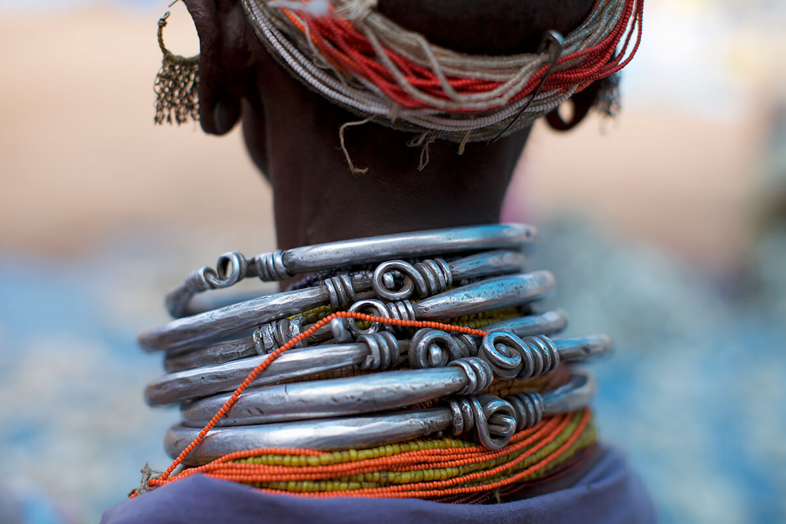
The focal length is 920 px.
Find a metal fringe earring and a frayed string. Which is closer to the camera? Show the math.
Metal fringe earring: pixel (176, 85), depth ≈ 44.7 cm
Frayed string: pixel (344, 147), depth ≈ 39.0 cm
Compare the depths: 39.0 < 44.7
Closer to the camera: frayed string
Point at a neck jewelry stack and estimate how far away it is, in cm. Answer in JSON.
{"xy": [374, 369], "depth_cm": 37.3}
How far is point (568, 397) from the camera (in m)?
0.422
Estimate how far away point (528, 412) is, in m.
0.396
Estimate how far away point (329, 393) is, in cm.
35.6
